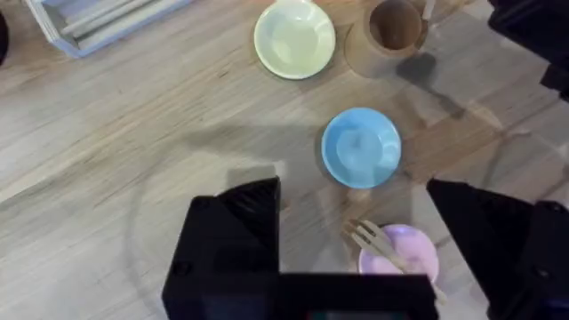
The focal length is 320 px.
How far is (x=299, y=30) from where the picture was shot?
32.7 cm

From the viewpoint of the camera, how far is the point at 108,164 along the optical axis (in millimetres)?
317

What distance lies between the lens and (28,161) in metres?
0.313

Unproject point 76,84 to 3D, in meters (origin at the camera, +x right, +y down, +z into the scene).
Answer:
(-0.201, -0.077, 0.318)

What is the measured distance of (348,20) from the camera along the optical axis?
1.098ft

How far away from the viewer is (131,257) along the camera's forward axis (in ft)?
1.034

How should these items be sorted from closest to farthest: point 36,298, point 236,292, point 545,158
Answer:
point 236,292 < point 36,298 < point 545,158

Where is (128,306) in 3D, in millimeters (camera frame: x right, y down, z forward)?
(-149, 138, 313)

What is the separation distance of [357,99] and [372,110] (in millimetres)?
22

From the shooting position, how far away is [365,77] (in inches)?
13.13

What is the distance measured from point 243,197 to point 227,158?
0.176 metres

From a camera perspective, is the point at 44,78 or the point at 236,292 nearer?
the point at 236,292

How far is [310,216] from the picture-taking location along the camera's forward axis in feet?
1.069

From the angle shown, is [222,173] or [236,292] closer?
[236,292]

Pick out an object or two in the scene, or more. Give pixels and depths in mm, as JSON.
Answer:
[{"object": "yellow plate", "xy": [295, 39], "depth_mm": 327}, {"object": "blue plate", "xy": [360, 146], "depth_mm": 326}, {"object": "brown cup", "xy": [390, 32], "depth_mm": 302}]

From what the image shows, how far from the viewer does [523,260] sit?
0.337 ft

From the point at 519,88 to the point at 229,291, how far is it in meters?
0.380

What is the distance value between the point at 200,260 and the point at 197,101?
23.7 centimetres
